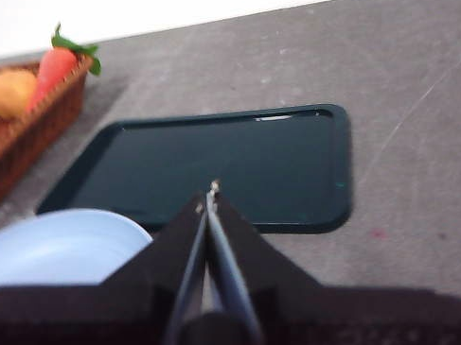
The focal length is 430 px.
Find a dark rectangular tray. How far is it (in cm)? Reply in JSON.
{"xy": [228, 164], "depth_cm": 37.6}
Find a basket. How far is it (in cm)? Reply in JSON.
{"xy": [2, 155], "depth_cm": 39.2}
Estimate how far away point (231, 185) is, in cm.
35.1
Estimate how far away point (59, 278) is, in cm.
31.6
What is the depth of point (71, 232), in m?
0.33
